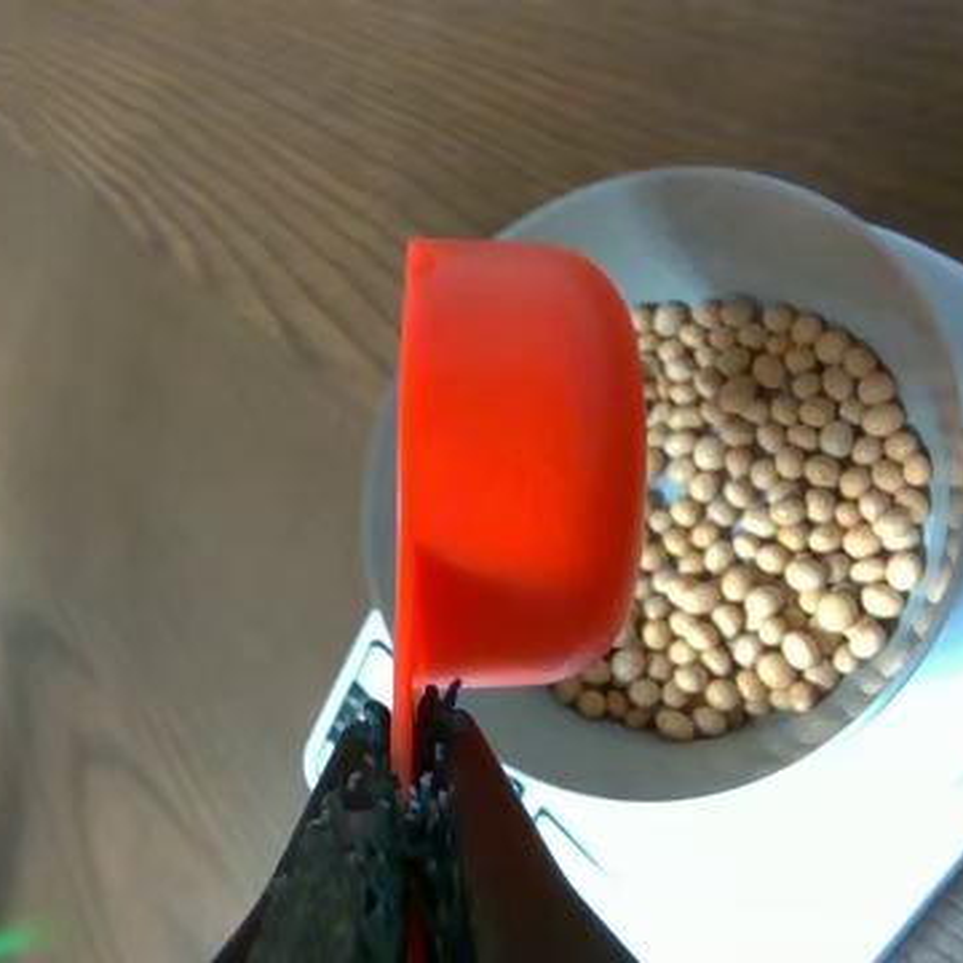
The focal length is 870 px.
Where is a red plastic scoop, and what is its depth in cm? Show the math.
Position in the image: (520, 378)
Endpoints: (516, 683), (527, 244)
Span in the image = sqrt((527 - 516)^2 + (683 - 244)^2) = 439 px
True span ≈ 5.4 cm
Distance from the camera = focal length * true span / span in the image = 870 * 5.4 / 439 = 10.7 cm
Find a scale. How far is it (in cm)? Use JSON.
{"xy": [835, 841], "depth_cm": 18.0}
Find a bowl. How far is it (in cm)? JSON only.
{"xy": [694, 231], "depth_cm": 17.4}
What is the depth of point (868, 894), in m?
0.176
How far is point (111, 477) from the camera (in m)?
0.429
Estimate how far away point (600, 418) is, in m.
0.098
